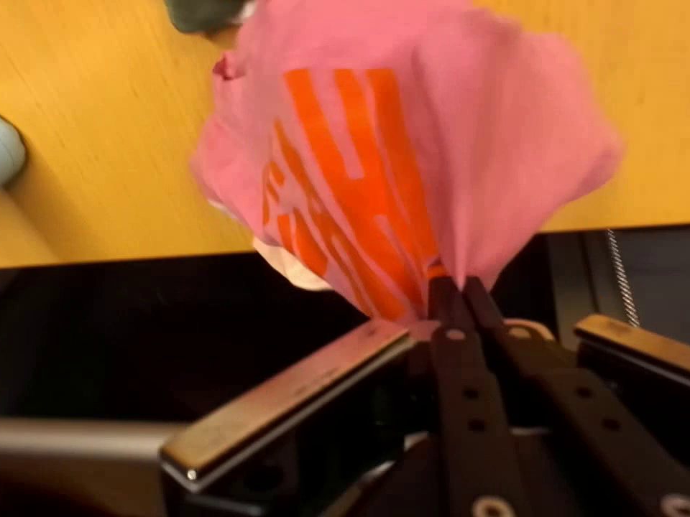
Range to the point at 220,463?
approximately 8.6 cm

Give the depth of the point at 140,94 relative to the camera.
approximately 44.3 cm

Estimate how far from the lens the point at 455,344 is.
approximately 12.1 cm

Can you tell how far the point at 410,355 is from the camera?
approximately 12.5 cm

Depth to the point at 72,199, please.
approximately 54.4 cm

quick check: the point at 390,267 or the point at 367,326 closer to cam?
the point at 367,326

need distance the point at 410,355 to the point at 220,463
approximately 5.3 cm

